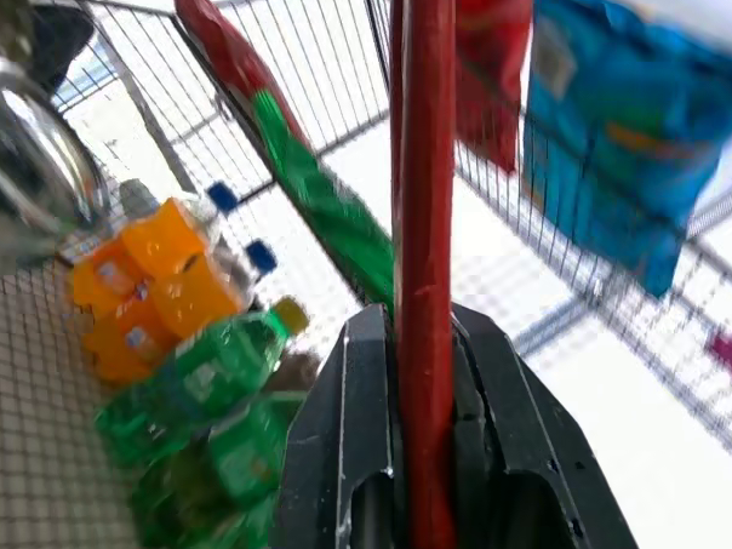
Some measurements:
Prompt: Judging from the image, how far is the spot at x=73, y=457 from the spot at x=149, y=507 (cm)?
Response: 5.7 cm.

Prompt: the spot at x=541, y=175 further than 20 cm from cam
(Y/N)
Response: Y.

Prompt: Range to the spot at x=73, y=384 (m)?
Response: 0.336 m.

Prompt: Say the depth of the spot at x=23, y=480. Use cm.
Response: 25.3 cm.

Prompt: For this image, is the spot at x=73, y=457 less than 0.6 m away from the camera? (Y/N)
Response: Y.

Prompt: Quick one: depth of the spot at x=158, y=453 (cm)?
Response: 31.5 cm.

